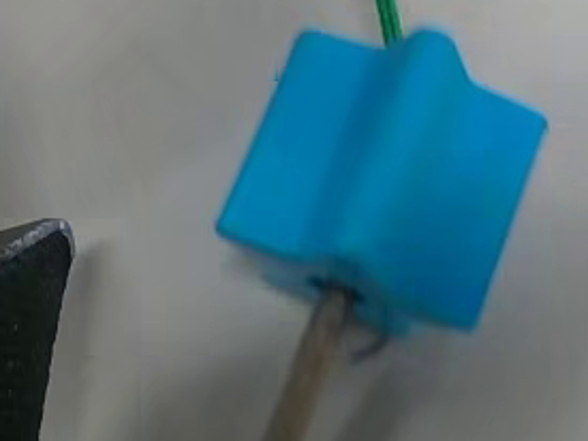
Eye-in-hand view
Distance of point (411, 148) from camera < 4.2 cm?
no

Find the real distance, not the image one, between point (20, 123) and point (452, 88). I need it in centimetres. A rough figure will do.
about 6 cm

Hey, which is nearer the camera, point (20, 123) or point (405, 287)?
point (405, 287)

